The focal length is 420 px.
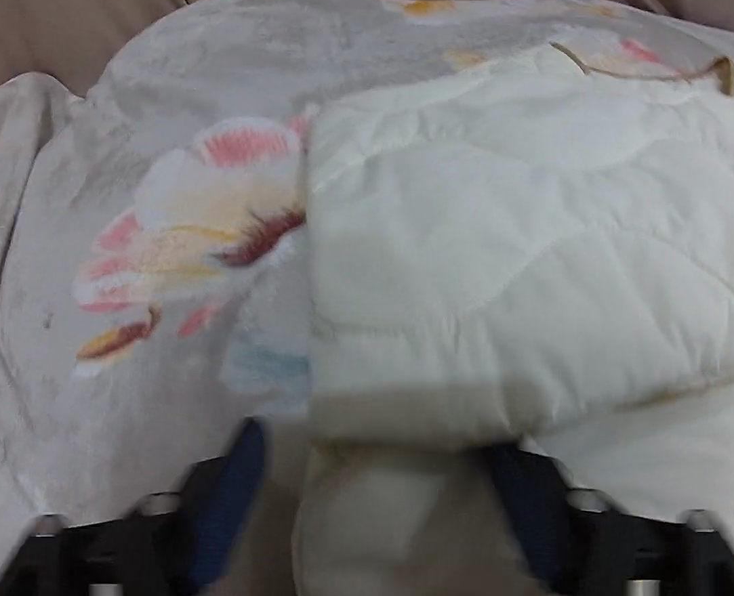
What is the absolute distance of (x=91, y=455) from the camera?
0.142 meters

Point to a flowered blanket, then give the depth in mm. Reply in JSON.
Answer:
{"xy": [115, 195], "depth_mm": 269}

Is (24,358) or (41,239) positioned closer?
(24,358)

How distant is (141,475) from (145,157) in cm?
24.8

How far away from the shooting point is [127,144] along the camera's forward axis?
29.8cm

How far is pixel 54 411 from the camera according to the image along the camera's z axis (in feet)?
0.523

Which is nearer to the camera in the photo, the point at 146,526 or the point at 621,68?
the point at 146,526

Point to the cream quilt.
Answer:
[541, 250]

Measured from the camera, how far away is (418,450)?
10.9 cm

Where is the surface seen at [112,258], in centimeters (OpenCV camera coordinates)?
(-16.2, -2.7, 23.1)

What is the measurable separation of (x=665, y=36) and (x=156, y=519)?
52.7 cm

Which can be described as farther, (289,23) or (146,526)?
(289,23)

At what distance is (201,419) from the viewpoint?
0.149m

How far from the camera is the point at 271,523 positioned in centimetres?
12.0

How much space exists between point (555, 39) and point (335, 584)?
405mm

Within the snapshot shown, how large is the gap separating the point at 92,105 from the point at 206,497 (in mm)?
446

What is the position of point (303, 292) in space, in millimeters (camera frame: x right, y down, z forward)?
(-28, -3, 184)

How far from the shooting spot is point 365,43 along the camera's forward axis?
34.1 cm

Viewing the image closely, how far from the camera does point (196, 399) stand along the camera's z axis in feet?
0.510
